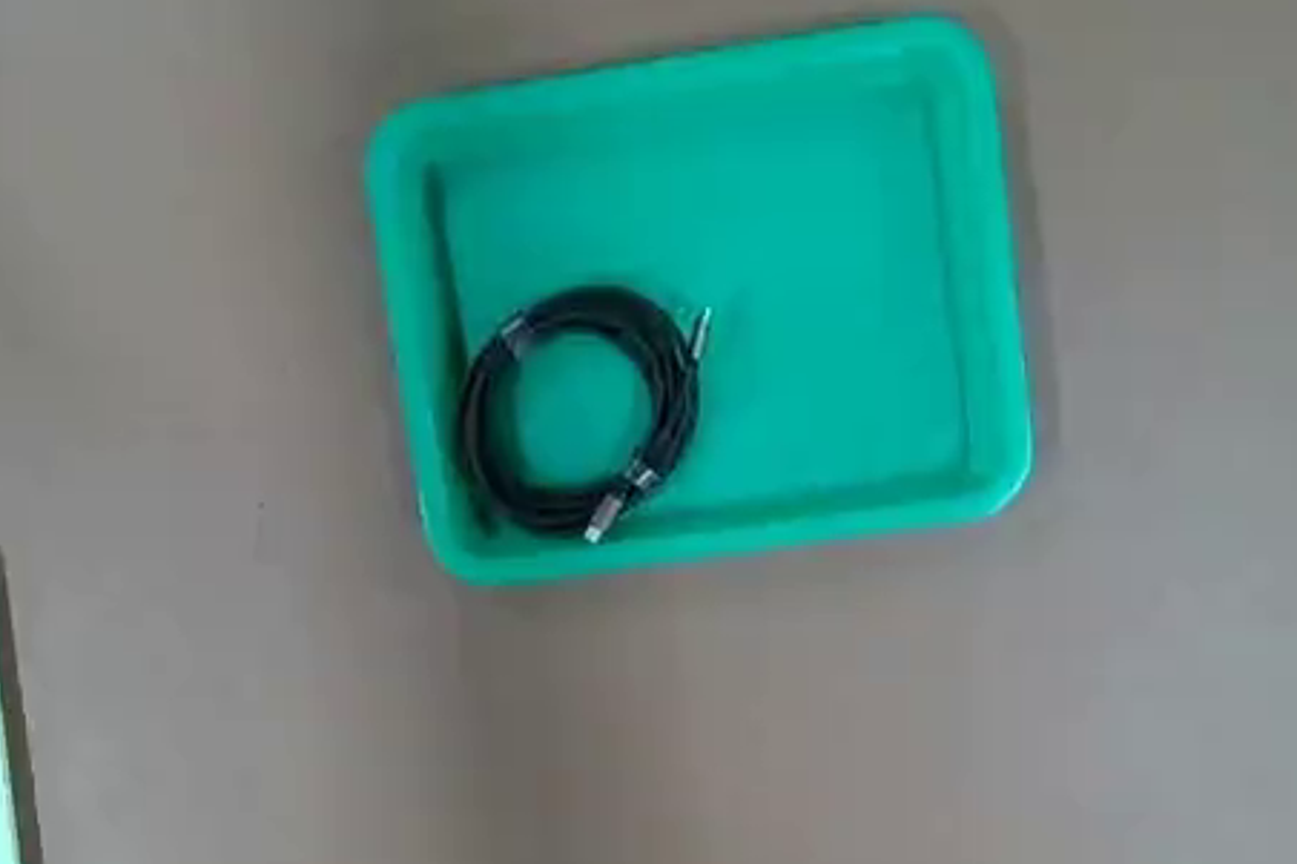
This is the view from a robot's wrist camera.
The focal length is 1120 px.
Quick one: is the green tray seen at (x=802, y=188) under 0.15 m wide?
No
